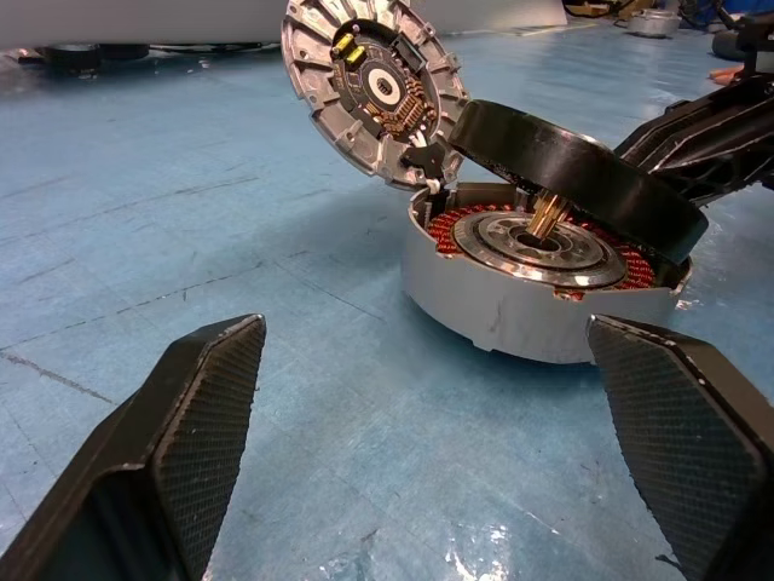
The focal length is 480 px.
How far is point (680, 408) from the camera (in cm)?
7.2
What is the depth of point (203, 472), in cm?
7.2
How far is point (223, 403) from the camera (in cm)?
8.0
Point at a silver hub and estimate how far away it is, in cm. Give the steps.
Location: (571, 259)
Edges: (454, 228), (625, 270)
Apparent size = sqrt((625 - 454)^2 + (270 - 228)^2) = 176 px
Actual size: about 5.7 cm
Depth = focal length * actual size / apparent size = 480 * 5.7 / 176 = 15.5 cm
